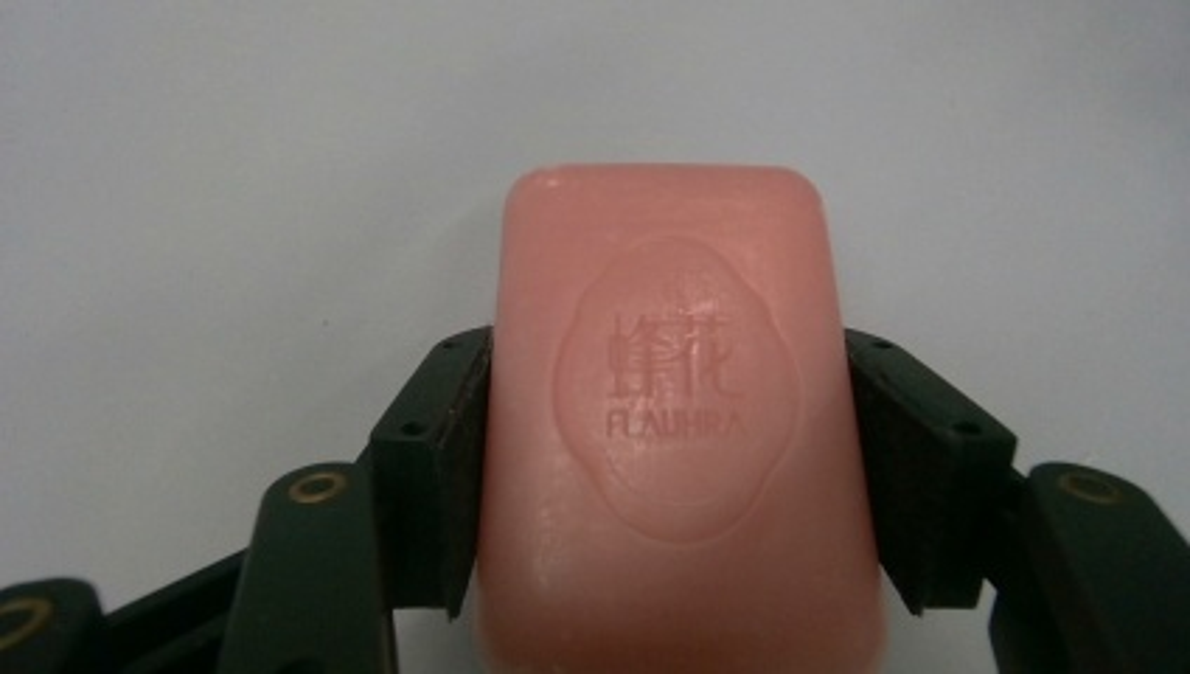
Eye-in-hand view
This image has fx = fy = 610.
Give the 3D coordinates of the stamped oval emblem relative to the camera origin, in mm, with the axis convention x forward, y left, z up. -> (76, -10, -5)
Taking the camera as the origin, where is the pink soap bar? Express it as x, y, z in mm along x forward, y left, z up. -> (70, -10, -25)
